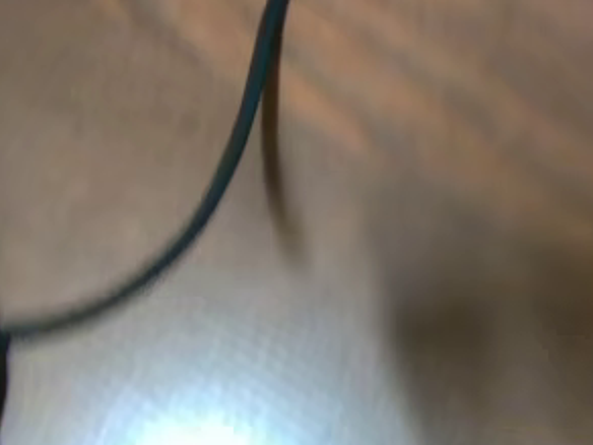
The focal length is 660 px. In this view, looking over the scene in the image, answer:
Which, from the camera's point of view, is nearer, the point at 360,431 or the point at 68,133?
the point at 360,431

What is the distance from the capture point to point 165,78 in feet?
0.67

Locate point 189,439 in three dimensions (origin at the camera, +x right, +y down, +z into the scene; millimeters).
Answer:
(-30, 61, 183)

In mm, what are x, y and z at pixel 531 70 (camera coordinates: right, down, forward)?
(63, -40, 176)

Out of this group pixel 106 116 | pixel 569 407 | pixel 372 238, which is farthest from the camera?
pixel 106 116

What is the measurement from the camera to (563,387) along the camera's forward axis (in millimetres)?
159

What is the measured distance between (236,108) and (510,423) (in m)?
0.12

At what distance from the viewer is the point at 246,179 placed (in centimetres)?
19.2

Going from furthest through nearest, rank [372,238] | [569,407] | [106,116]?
[106,116] → [372,238] → [569,407]

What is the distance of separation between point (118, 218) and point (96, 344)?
0.125ft

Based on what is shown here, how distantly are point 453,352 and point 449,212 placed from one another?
37 mm

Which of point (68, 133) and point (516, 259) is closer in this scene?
point (516, 259)

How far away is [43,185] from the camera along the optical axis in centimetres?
21.1

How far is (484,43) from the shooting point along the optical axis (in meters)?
0.18

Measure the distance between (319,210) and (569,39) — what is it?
0.08 m

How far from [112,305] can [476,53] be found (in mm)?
126

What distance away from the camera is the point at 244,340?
0.18 meters

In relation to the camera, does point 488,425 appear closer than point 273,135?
Yes

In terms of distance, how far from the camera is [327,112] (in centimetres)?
18.9

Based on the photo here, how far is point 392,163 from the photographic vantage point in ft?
0.59

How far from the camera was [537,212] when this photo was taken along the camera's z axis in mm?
169

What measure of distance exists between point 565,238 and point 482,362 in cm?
3.8

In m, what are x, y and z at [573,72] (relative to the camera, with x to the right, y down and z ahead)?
(0.073, -0.039, 0.173)
